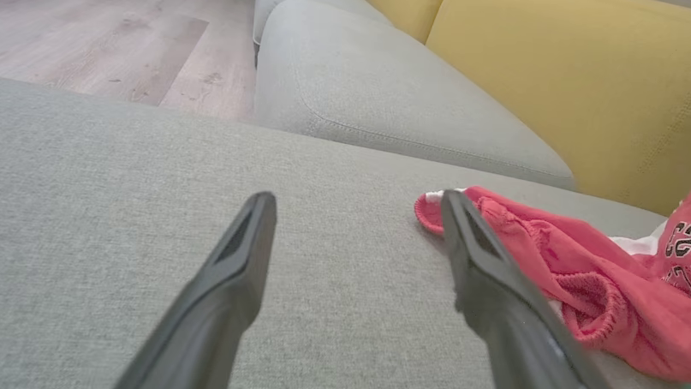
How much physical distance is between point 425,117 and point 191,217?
51.4 centimetres

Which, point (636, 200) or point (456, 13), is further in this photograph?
point (456, 13)

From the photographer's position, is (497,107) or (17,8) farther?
(17,8)

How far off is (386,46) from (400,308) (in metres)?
0.935

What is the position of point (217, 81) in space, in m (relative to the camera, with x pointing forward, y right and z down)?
(1.460, -0.450, -0.396)

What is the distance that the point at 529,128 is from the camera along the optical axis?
974 millimetres

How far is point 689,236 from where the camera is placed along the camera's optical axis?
0.972 ft

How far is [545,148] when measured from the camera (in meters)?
0.821

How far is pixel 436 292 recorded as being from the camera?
264 mm

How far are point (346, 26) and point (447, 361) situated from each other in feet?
3.491

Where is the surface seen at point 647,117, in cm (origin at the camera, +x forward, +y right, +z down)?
(70.7, 53.0, -13.4)

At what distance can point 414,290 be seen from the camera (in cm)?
26.1

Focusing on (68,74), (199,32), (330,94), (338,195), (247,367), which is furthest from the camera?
(199,32)

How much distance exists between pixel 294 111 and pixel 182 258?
17.24 inches

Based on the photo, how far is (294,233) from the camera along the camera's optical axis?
0.270 m

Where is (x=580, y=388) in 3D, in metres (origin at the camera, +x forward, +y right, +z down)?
(0.064, 0.036, 0.030)

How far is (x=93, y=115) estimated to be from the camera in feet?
1.106

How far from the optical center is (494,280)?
8.4cm

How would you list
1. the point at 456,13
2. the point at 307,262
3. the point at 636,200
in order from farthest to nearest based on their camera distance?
the point at 456,13
the point at 636,200
the point at 307,262

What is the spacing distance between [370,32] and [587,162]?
0.684 meters

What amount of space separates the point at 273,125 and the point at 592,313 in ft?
1.760

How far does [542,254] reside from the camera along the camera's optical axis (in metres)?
0.274

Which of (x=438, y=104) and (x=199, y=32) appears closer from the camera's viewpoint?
(x=438, y=104)
